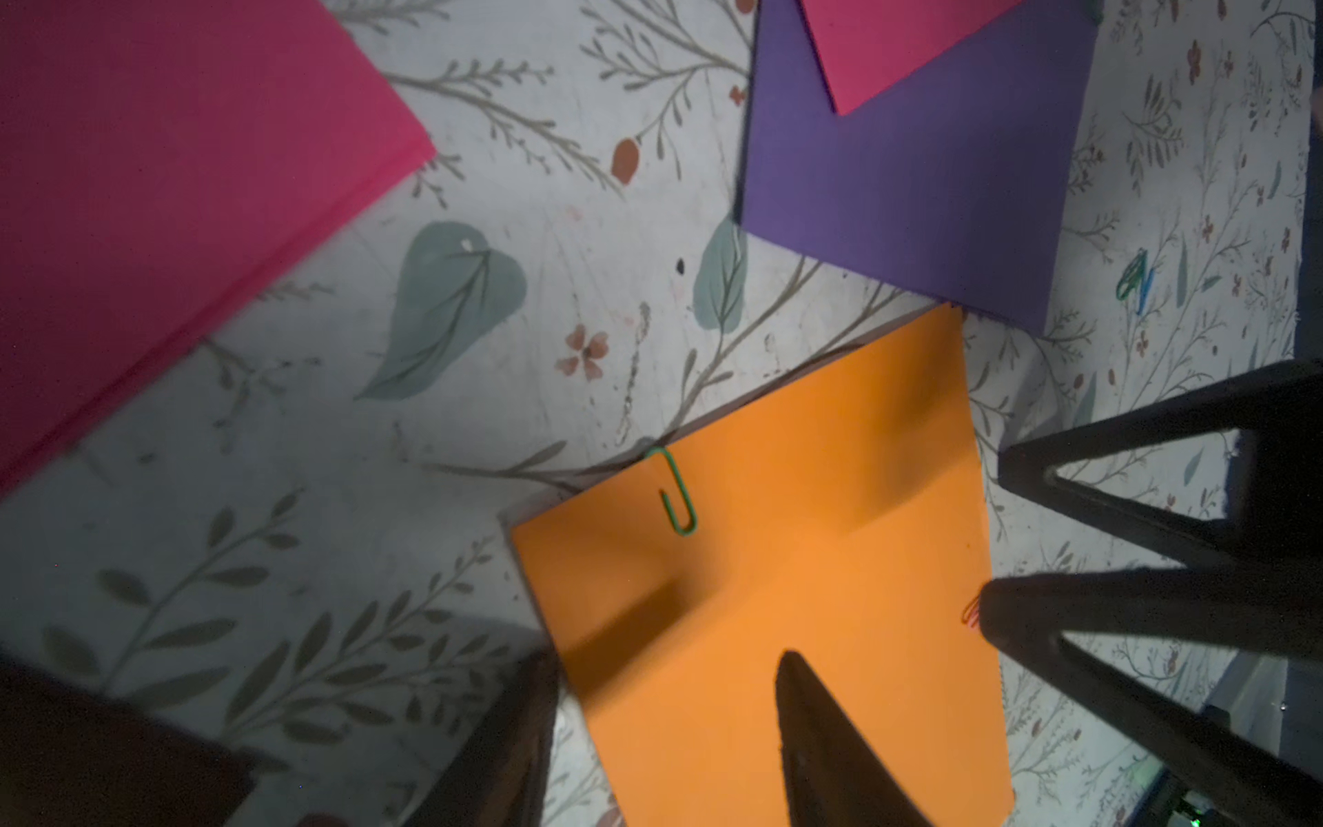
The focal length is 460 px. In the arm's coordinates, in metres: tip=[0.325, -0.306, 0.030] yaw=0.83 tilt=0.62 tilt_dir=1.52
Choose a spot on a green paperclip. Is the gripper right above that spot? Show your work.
Green paperclip: pixel (673, 494)
Spot straight below the gripper: (633, 642)
Gap right in the picture ≈ 0.010 m
Gap up in the picture ≈ 0.031 m
Picture right, in the arm's axes = (cos(yaw), sin(yaw)) = (cos(0.83), sin(0.83)) = (0.675, 0.738)
Picture up, in the arm's axes = (-sin(yaw), cos(yaw)) = (-0.738, 0.675)
Move = gap right × picture right + gap up × picture up = 0.010 × (0.675, 0.738) + 0.031 × (-0.738, 0.675) = (-0.016, 0.028) m
Target = tip + move = (0.325, -0.306) + (-0.016, 0.028) = (0.309, -0.278) m
Distance to move = √((-0.016)² + 0.028²) = 0.032 m
Lined up (within 0.02 m)? 0.032 ≥ 0.02, so no
